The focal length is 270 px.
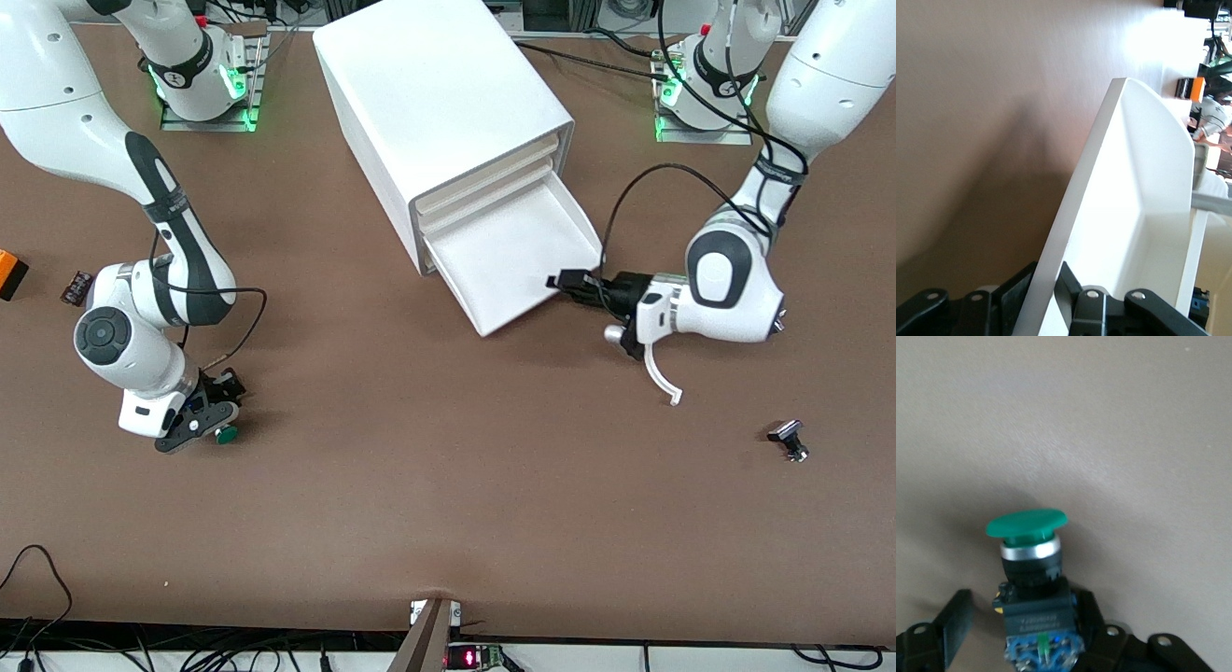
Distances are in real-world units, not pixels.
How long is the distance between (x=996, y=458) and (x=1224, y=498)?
0.420 ft

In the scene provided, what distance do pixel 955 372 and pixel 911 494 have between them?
7.0 cm

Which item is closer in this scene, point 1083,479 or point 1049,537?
point 1049,537

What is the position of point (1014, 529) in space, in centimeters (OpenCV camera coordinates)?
(-2.3, 1.2, 12.2)

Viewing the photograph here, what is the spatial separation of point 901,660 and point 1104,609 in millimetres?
102

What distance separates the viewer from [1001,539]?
0.147 m

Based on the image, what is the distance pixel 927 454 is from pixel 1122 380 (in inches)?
4.44

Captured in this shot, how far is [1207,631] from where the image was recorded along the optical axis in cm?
16.0

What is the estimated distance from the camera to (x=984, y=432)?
14.4 cm

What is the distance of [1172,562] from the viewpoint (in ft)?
0.512

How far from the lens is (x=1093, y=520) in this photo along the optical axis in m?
0.151

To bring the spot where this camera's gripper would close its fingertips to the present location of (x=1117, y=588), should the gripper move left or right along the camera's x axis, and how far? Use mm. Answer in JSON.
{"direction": "right", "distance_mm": 53}

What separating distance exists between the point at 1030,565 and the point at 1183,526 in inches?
3.52

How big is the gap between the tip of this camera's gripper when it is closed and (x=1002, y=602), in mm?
41

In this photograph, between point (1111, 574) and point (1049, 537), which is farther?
point (1111, 574)

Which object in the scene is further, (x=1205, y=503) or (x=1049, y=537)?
(x=1205, y=503)

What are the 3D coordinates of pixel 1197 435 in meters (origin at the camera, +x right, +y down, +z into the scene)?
(0.073, -0.037, 0.153)

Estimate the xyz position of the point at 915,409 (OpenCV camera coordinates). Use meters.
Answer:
(-0.080, -0.051, 0.140)

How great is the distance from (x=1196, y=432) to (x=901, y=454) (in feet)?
0.529

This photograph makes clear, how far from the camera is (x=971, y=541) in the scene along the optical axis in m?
0.146

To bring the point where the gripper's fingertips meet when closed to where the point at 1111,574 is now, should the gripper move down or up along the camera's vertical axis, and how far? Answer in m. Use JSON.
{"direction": "up", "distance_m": 0.021}

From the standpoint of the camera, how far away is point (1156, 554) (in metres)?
0.155

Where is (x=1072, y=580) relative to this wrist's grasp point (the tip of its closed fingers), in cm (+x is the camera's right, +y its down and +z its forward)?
(2.8, -1.7, -1.0)

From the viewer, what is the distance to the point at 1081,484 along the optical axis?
5.89 inches

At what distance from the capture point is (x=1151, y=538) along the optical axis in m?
0.154
